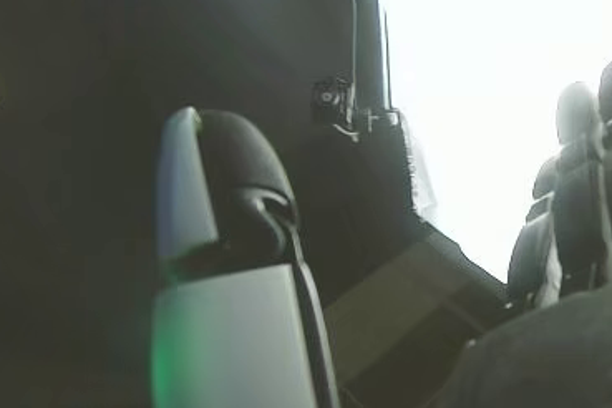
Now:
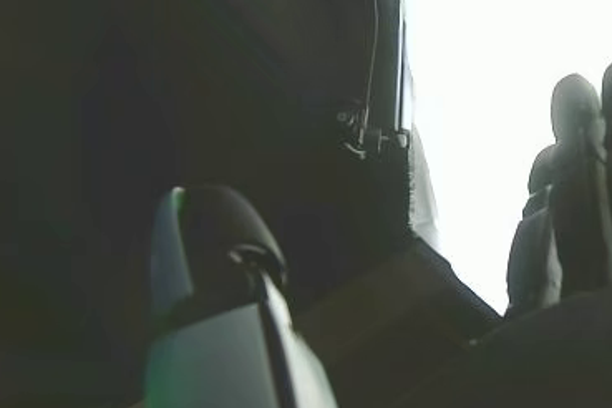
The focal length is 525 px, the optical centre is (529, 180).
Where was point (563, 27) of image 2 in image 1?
out of view
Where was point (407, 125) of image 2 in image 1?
[394, 104]
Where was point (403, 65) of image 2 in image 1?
[385, 41]
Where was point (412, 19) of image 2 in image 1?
out of view
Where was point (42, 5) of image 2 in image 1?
[20, 18]
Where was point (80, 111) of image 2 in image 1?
[71, 122]
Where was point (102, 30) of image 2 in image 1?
[82, 38]
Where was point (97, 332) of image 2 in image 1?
[116, 343]
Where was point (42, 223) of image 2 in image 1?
[48, 238]
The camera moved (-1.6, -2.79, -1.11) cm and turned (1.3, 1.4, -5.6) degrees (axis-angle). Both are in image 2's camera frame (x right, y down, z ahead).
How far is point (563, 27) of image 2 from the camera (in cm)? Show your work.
In image 1: out of view, so can't triangulate
Depth ~ 39.7 cm
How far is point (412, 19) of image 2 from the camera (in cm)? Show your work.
In image 1: out of view, so can't triangulate
Depth ~ 54.3 cm
